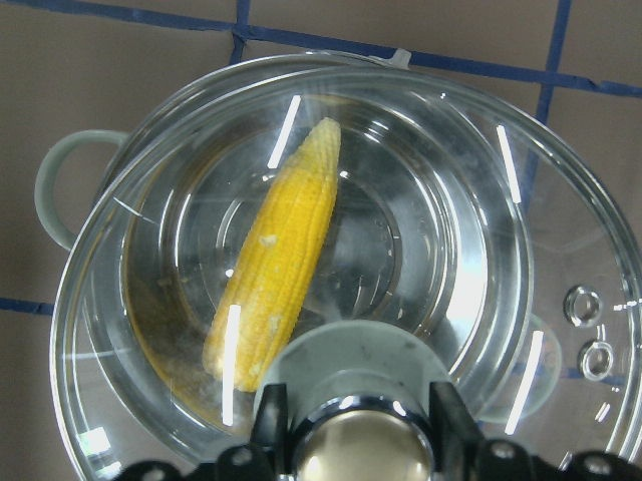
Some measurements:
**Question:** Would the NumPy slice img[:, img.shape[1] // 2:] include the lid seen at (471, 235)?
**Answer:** yes

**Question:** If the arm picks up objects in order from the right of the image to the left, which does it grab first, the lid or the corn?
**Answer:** the lid

